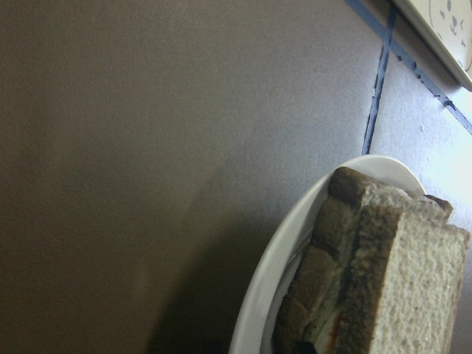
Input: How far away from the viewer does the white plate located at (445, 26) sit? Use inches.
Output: The depth is 12.0 in.
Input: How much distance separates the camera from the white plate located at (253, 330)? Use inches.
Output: It's 5.2 in away.
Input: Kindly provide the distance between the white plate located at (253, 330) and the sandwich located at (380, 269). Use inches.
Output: I get 2.3 in.
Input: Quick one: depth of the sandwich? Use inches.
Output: Maybe 5.6 in.
